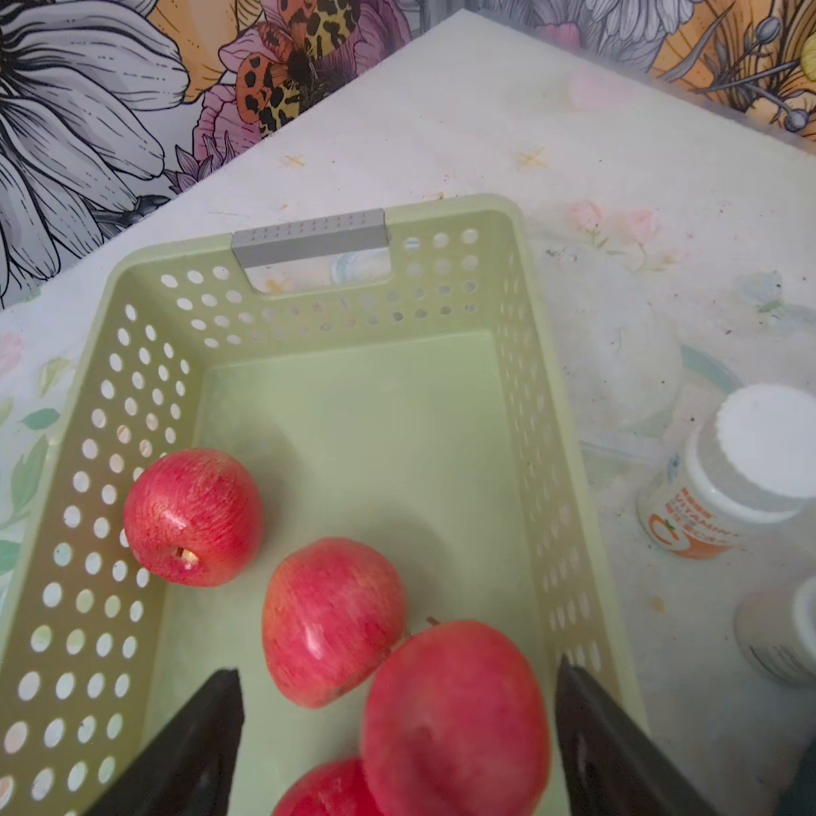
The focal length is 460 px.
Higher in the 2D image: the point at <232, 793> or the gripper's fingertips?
the gripper's fingertips

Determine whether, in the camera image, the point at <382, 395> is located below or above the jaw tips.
above

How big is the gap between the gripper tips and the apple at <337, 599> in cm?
8.7

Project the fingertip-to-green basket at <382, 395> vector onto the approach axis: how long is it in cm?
19.3

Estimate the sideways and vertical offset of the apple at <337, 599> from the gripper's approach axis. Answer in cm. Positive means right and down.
-2.5, 4.7

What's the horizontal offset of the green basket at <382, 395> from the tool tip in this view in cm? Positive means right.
-1.3

